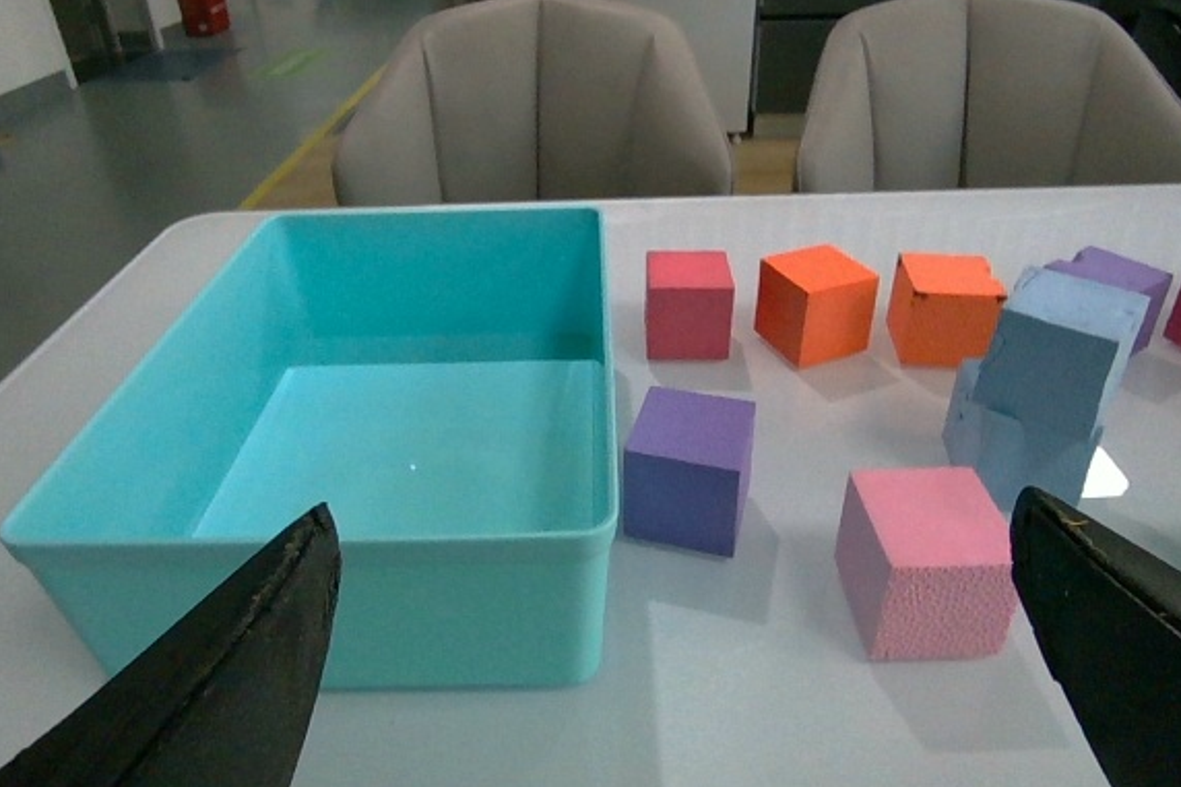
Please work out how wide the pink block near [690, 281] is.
5.7 centimeters
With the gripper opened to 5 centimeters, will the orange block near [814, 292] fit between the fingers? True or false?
false
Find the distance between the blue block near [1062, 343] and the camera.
39.4 centimeters
